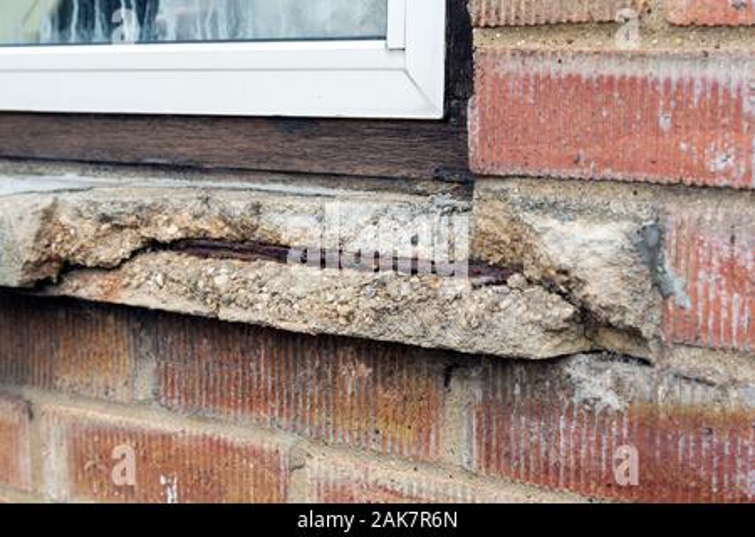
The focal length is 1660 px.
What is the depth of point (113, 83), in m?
1.121
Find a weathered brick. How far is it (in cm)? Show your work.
Position in the image: (304, 383)
Endpoints: (156, 353), (442, 413)
Size in the image = √((442 - 156)² + (413 - 353)²) = 292 px
True size ≈ 18.5 cm
Depth = focal length · true size / size in the image = 1660 · 18.5 / 292 = 105.2 cm
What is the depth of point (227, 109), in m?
1.077
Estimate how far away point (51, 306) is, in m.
1.137
